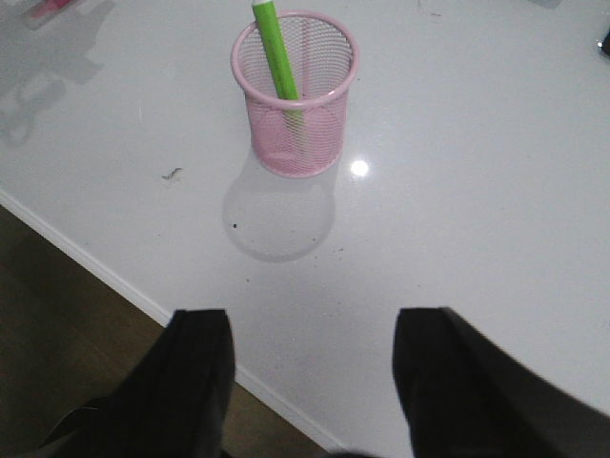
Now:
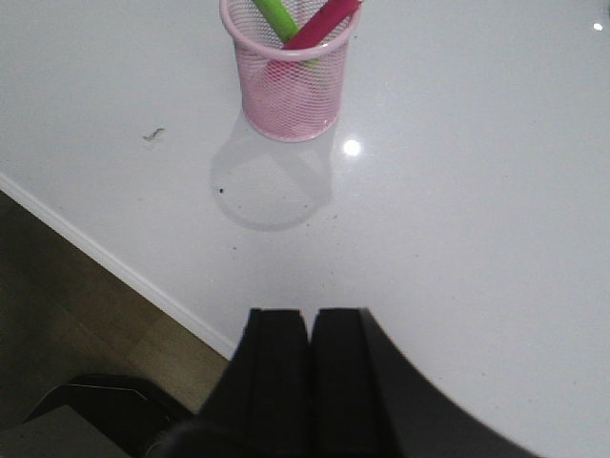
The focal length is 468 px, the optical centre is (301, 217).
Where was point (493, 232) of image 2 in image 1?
[489, 259]
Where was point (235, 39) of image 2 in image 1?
[246, 91]
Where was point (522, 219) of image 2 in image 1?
[517, 247]
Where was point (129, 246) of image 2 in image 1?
[150, 280]
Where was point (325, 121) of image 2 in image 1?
[329, 159]
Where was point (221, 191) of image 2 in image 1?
[235, 226]
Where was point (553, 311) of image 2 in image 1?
[548, 334]
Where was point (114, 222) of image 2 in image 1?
[136, 257]
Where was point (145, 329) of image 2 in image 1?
hidden
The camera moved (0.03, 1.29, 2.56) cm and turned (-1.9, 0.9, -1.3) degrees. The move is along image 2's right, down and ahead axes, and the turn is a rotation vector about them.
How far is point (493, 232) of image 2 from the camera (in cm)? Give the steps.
In image 1: (489, 259)
Lens distortion: small
Without the rotation = (489, 259) rotated by (1.9, -0.9, 1.3) degrees = (479, 247)
Shift in y = 247 - 232 = 15 px
Pixels from centre = 247 - 217 = 30 px
Depth = (focal length * move down - pixels from centre * move ahead) / shift = (468 * 1.29 - 30 * 2.56) / 15 = (603.72 - 76.8) / 15 = 526.92 / 15 = 35.1 cm
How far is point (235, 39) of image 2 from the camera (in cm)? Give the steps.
In image 1: (246, 91)
Lens distortion: small
Without the rotation = (246, 91) rotated by (1.9, -0.9, 1.3) degrees = (241, 73)
Shift in y = 73 - 39 = 34 px
Pixels from centre = 73 - 217 = -144 px
Depth = (focal length * move down - pixels from centre * move ahead) / shift = (468 * 1.29 - (-144) * 2.56) / 34 = (603.72 - (-368.64)) / 34 = 972.36 / 34 = 28.6 cm
